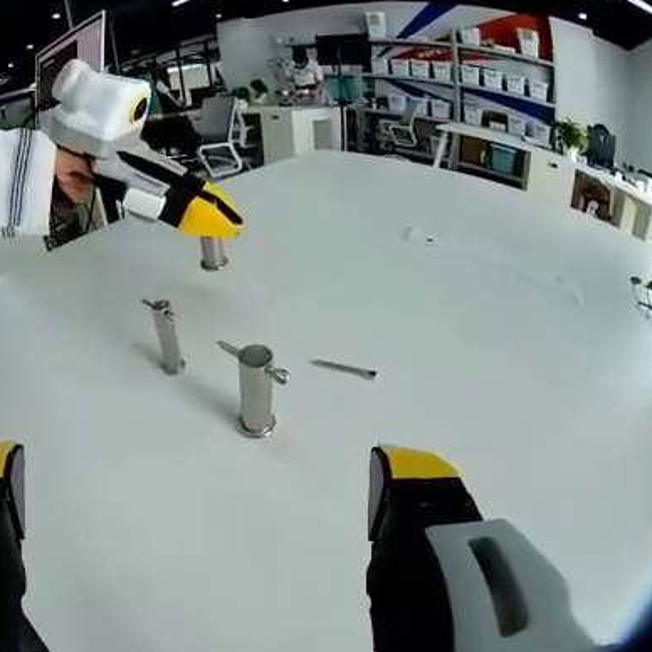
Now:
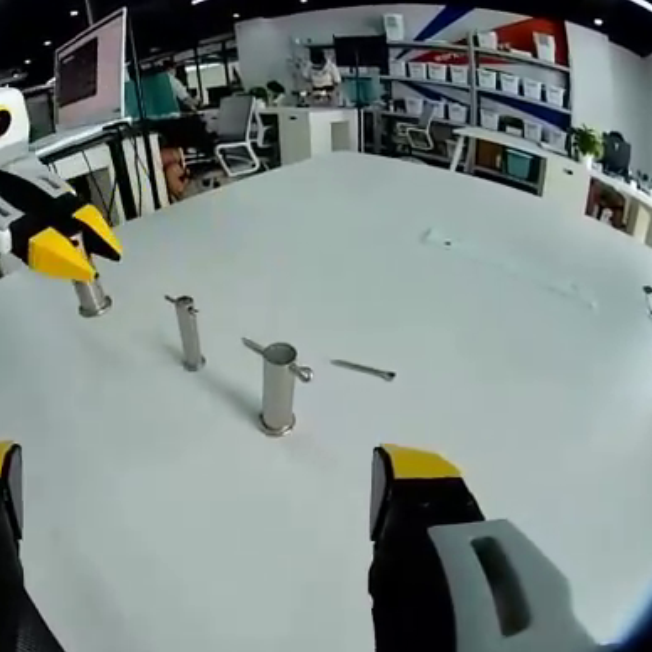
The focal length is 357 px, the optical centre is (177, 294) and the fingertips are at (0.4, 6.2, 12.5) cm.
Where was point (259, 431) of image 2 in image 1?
[239, 433]
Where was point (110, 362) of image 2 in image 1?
[91, 365]
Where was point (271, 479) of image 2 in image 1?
[252, 482]
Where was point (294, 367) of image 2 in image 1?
[270, 369]
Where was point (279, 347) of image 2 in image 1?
[255, 348]
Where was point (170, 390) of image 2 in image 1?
[150, 394]
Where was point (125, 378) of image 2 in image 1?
[106, 382]
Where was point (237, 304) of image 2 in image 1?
[217, 307]
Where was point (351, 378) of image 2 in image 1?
[332, 378]
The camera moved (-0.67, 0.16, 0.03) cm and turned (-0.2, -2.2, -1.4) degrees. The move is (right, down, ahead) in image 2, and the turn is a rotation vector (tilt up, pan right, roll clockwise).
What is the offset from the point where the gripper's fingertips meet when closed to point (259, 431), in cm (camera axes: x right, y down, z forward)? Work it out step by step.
In image 1: (239, 433)
Lens distortion: small
Without the rotation = (239, 433) rotated by (0.2, 2.2, 1.4) degrees = (250, 434)
Shift in x = 250 - 259 = -9 px, too small to triangulate
Depth by eye ≈ 22.1 cm
Right of the camera ≈ 5.4 cm
Down from the camera ≈ 9.1 cm
Offset = (right, down, depth) - fingertips = (5.4, 9.1, 22.1) - (0.4, 6.2, 12.5) = (5.0, 2.9, 9.6) cm
Between the fingers? no
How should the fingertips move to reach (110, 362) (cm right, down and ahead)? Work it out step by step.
In image 1: (91, 365)
Lens distortion: small
Without the rotation = (91, 365) rotated by (0.2, 2.2, 1.4) degrees = (104, 361)
Shift in x = 104 - 110 = -6 px, too small to triangulate
Depth by eye ≈ 30.7 cm
Right of the camera ≈ -6.0 cm
Down from the camera ≈ 6.0 cm
Offset = (right, down, depth) - fingertips = (-6.0, 6.0, 30.7) - (0.4, 6.2, 12.5) = (-6.4, -0.2, 18.2) cm
Between the fingers? no
